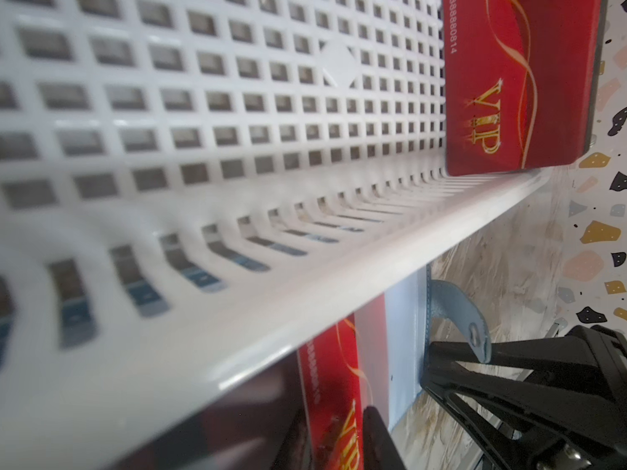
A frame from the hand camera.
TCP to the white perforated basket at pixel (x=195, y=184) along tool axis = 1.0 cm
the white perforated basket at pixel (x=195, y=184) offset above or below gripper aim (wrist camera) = 7.3 cm up
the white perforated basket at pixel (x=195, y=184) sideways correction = 3.4 cm to the left
